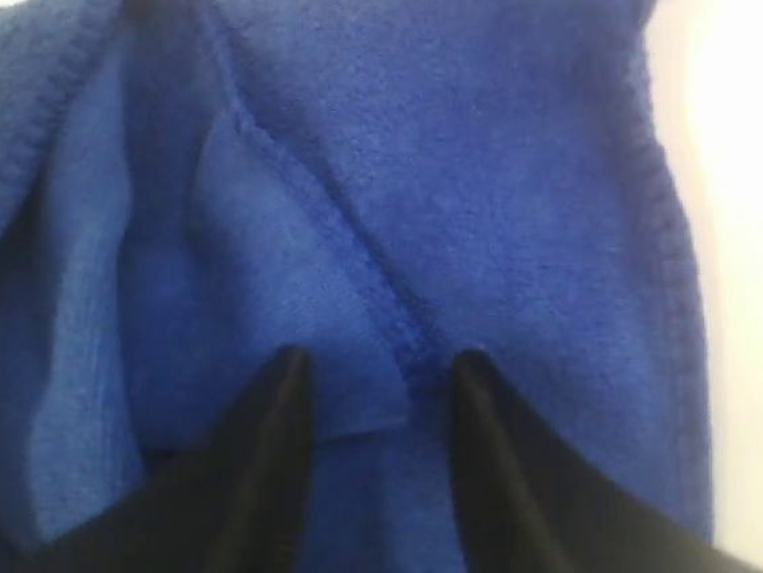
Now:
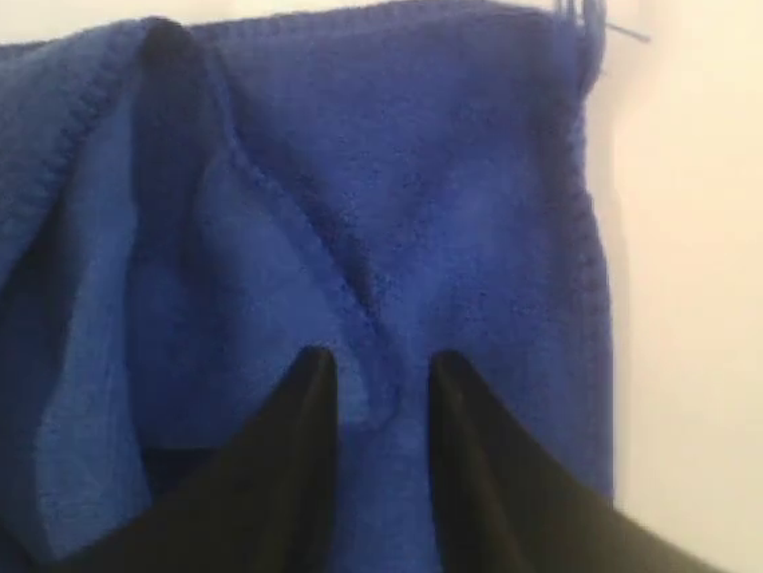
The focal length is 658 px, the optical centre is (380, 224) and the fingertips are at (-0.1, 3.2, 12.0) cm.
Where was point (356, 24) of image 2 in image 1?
out of view
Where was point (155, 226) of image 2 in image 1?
[154, 201]
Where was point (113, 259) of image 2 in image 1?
[101, 242]
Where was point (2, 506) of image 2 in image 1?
[0, 521]
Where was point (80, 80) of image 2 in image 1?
[57, 41]
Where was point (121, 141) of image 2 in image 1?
[109, 108]
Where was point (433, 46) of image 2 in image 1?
out of view
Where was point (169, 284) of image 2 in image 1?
[174, 270]
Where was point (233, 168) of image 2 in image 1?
[238, 133]
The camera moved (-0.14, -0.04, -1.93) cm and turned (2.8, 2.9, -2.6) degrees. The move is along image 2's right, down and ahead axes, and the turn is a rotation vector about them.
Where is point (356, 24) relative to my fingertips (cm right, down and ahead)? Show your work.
Match in image 1: out of view, so can't triangulate
Depth ~ 15.6 cm
Right of the camera = (x - centre x) * depth / focal length = (356 - 380) * 15.6 / 658 = -0.6 cm
Down from the camera = (y - centre y) * depth / focal length = (24 - 224) * 15.6 / 658 = -4.7 cm
Offset = (right, down, depth) - fingertips = (-0.6, -4.7, 15.6) - (-0.1, 3.2, 12.0) = (-0.5, -7.9, 3.6) cm
Would closing now pinch that exact spot? no
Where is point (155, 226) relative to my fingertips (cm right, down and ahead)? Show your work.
Match in image 1: (154, 201)
Lens distortion: small
Without the rotation = (154, 201) rotated by (-2.8, -2.9, 2.6) degrees = (117, 222)
Shift in x = 117 - 155 = -38 px
Pixels from centre = 117 - 380 = -263 px
Depth = (focal length * move right - pixels from centre * move ahead) / shift = (658 * (-0.14) - (-263) * (-1.93)) / (-38) = (-92.12 - 507.59) / (-38) = -599.71 / (-38) = 15.8 cm
Right of the camera = (x - centre x) * depth / focal length = (155 - 380) * 15.8 / 658 = -5.4 cm
Down from the camera = (y - centre y) * depth / focal length = (226 - 224) * 15.8 / 658 = 0.0 cm
Offset = (right, down, depth) - fingertips = (-5.4, 0.0, 15.8) - (-0.1, 3.2, 12.0) = (-5.3, -3.2, 3.8) cm
Would closing now pinch that exact spot? no
